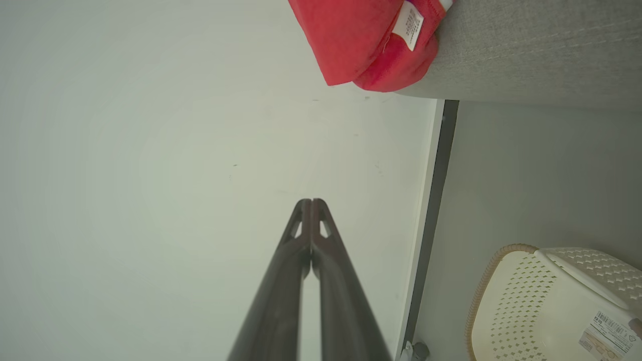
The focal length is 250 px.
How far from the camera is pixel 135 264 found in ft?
2.269

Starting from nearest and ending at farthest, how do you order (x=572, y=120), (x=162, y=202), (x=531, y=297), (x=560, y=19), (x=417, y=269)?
(x=560, y=19) → (x=572, y=120) → (x=531, y=297) → (x=162, y=202) → (x=417, y=269)

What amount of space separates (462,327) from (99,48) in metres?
1.110

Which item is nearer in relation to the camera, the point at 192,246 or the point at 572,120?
the point at 572,120

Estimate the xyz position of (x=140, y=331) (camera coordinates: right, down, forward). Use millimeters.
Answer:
(-587, 436, 795)

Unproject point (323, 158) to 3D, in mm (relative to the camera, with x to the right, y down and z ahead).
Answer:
(13, -108, 644)

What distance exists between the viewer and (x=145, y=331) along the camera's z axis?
2.619ft

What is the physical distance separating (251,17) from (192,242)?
57.5cm

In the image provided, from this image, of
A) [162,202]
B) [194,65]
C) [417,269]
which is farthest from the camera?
[417,269]

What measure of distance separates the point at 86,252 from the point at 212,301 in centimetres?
36.8

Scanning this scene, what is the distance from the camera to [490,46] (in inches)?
6.61

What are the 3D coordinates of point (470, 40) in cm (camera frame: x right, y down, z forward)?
(11.4, -11.8, 17.9)

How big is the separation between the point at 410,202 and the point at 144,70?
0.736 metres

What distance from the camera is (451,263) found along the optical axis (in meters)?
0.721

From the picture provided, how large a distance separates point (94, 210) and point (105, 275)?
20.8 centimetres

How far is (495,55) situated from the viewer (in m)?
0.171

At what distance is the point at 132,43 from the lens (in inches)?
19.22

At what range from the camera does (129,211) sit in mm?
629

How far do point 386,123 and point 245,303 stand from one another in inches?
27.68

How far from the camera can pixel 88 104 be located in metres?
0.519

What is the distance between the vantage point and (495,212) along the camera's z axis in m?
0.550

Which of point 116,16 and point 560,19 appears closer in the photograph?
point 560,19

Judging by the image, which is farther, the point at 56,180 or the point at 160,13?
the point at 56,180
